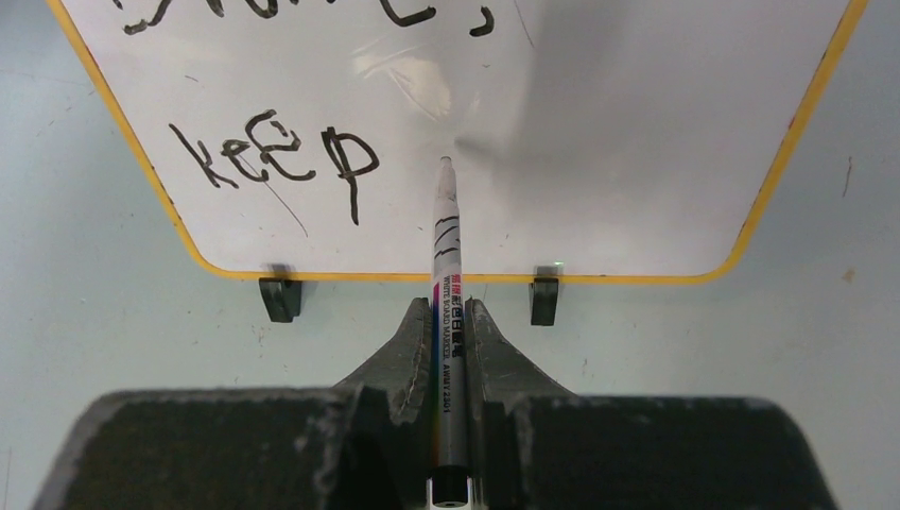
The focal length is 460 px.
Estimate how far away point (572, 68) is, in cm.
16.5
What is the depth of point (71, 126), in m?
0.309
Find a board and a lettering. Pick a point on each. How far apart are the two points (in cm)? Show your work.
Board: at (637, 138), depth ≈ 18.2 cm
Lettering: at (278, 159), depth ≈ 20.4 cm
Gap in the image plane ≈ 15.2 cm
Depth gap = 20.4 - 18.2 = 2.2 cm
Distance = √(gap in the image plane² + depth gap²) = √(15.2² + 2.2²) = 15.4 cm
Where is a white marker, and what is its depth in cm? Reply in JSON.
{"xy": [447, 276], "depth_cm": 13.4}
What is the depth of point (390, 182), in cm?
20.8
